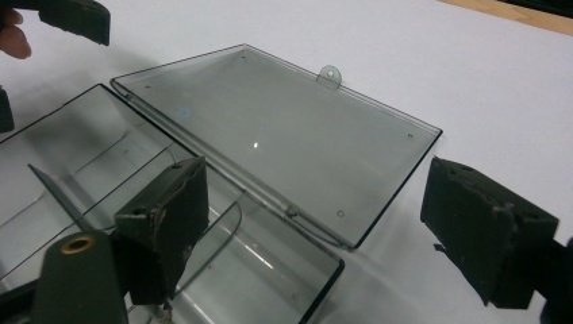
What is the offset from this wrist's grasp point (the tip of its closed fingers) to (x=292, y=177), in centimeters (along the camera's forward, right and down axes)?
(7.4, -0.5, 0.3)

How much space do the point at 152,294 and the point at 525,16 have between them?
38.2 cm

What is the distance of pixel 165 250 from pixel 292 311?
9.5cm

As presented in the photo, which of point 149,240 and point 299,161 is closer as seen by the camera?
point 149,240

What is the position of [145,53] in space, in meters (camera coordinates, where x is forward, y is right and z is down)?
(0.281, -0.135, -0.104)

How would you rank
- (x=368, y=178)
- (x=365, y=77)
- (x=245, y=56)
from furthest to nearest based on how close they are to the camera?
(x=245, y=56) > (x=365, y=77) > (x=368, y=178)

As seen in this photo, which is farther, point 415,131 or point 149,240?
point 415,131

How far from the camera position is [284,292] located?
14.5 centimetres

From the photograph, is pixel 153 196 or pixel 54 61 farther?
pixel 54 61

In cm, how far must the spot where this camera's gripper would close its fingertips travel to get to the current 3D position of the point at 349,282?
6.9

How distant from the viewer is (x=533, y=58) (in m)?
0.237

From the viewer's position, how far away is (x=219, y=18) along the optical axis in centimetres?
30.9

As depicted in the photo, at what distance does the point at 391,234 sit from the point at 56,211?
203 millimetres

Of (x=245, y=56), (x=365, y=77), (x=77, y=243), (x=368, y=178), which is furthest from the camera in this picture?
(x=245, y=56)

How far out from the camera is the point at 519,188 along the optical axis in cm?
17.1

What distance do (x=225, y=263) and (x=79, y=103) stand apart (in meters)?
0.132

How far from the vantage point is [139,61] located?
27.3cm

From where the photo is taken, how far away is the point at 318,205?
0.174 m

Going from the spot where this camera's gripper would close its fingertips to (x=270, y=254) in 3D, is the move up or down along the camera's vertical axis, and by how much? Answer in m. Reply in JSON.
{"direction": "down", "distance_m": 0.043}

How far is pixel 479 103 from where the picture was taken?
0.698 ft

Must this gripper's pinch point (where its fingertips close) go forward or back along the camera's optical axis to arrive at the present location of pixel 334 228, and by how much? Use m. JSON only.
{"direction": "forward", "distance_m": 0.052}

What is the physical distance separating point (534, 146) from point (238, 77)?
0.714 ft

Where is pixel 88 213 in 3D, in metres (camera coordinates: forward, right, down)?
(0.175, -0.119, 0.031)

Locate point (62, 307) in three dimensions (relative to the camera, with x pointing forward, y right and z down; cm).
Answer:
(4.6, -3.5, 2.3)

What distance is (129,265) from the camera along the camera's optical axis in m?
0.064

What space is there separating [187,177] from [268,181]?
0.109 meters

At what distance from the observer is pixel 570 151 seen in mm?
183
